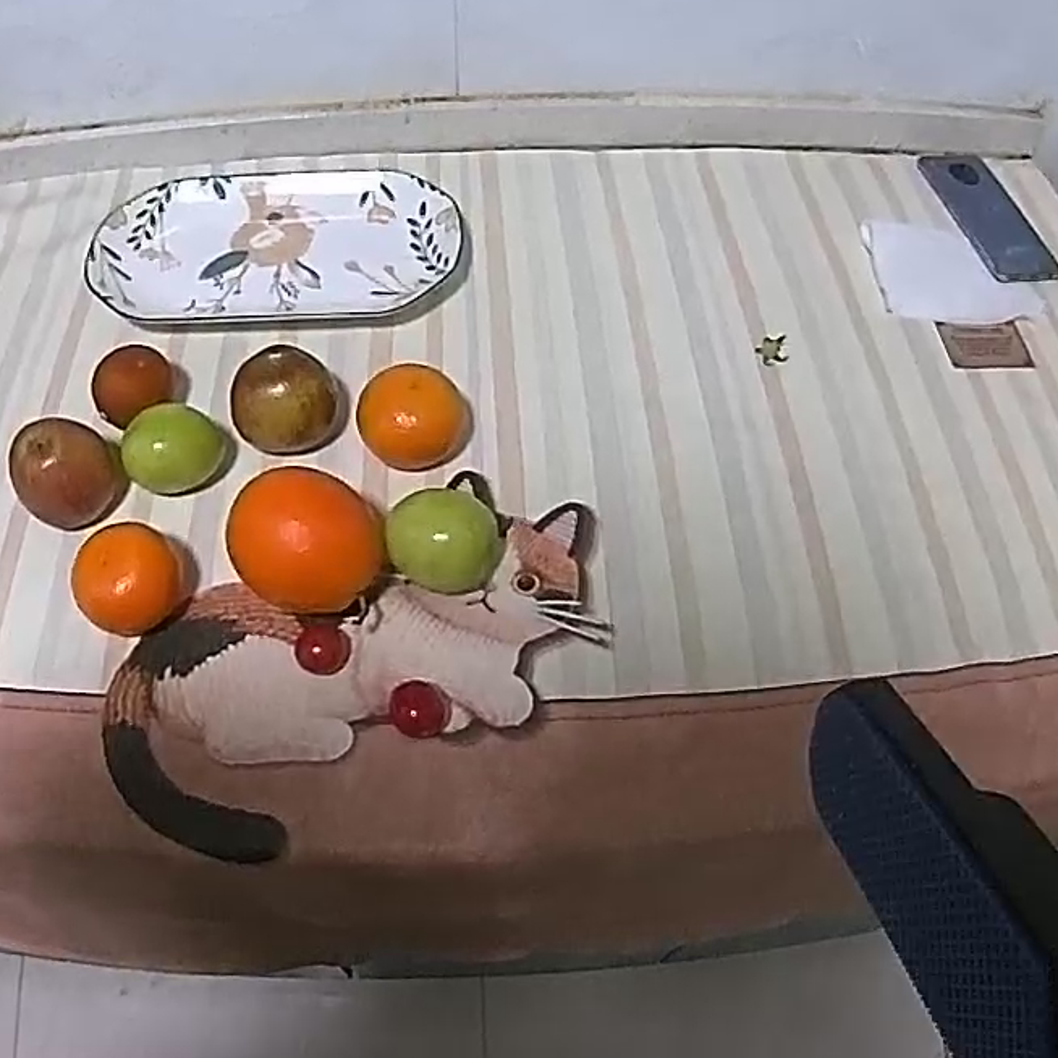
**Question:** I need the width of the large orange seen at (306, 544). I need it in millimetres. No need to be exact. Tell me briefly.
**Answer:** My estimate is 87 mm.

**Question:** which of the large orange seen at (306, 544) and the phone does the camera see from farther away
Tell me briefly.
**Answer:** The phone, by depth.

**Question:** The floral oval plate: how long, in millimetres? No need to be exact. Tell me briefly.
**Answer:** Around 283 mm long.

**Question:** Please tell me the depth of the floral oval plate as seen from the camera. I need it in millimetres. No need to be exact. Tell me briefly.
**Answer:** The floral oval plate sits about 743 mm away.

